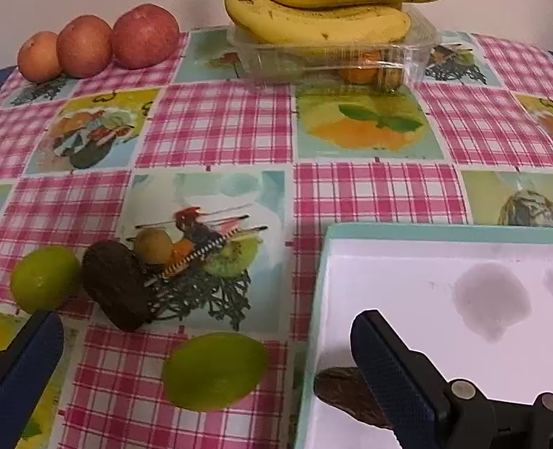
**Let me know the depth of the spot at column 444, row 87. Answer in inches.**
Around 12.8 in.

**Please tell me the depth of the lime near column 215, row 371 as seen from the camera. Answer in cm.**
Roughly 15.6 cm from the viewpoint.

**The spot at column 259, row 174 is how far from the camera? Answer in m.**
It's about 0.258 m away.

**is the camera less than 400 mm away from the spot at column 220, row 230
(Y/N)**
Y

